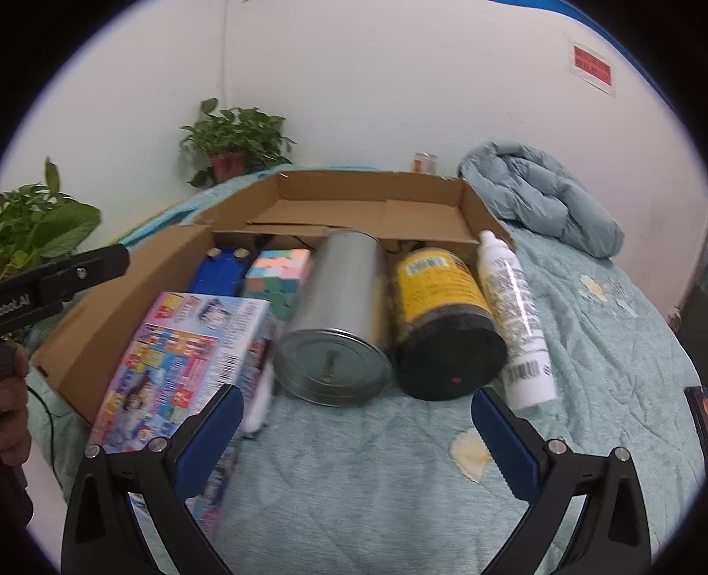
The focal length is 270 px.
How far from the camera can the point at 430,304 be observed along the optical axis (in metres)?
0.17

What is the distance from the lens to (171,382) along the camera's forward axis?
0.14 meters

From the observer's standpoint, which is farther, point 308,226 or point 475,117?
point 475,117

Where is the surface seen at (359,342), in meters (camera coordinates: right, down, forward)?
(0.001, 0.020, 0.147)

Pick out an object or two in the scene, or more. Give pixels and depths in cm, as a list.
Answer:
- quilted bed (354, 486): 13.6 cm

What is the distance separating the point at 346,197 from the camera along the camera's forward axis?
1.858 feet

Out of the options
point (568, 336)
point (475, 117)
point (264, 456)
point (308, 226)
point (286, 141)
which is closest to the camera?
point (264, 456)

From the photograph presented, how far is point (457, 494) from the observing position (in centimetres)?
12.6

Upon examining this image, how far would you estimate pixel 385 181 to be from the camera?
52.7cm

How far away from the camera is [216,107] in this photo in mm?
759

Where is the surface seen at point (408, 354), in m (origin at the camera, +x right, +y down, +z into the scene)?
(0.031, 0.030, 0.159)

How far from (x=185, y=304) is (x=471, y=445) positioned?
0.24 metres

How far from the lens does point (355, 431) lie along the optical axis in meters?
0.17

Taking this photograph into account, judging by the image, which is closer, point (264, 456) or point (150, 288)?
point (264, 456)

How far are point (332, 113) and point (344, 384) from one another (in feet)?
3.30

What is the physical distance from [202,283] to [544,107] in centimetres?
117.9

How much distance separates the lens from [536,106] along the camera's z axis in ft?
2.07

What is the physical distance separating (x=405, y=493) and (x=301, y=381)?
100 mm
